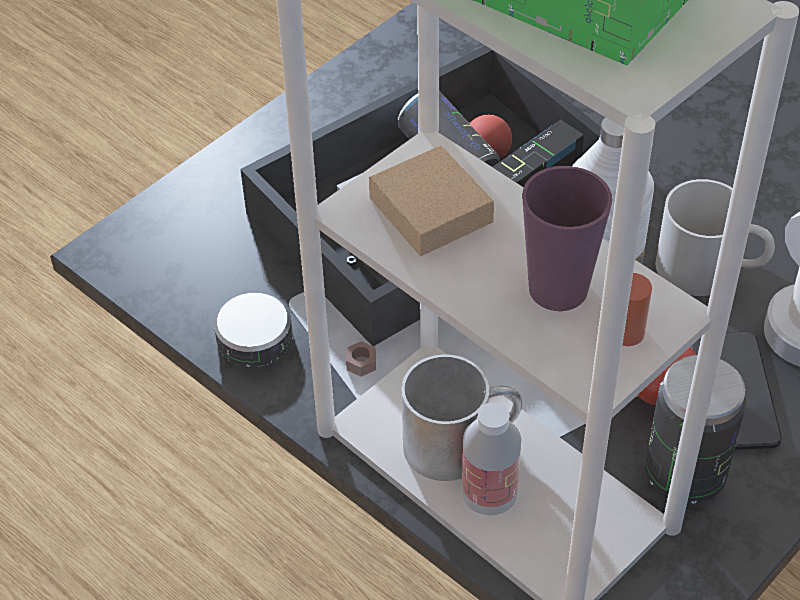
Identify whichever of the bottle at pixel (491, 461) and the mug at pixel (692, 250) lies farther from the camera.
It would be the mug.
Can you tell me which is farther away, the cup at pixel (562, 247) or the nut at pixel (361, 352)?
The nut is farther.
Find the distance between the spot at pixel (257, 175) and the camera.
Maybe 1.76 m.
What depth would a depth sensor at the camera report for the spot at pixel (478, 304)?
Maybe 1.28 m.
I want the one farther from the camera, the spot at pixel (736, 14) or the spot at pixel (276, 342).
That's the spot at pixel (276, 342).
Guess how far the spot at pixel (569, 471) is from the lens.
The spot at pixel (569, 471) sits about 1.55 m away.
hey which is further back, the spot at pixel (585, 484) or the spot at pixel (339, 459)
The spot at pixel (339, 459).
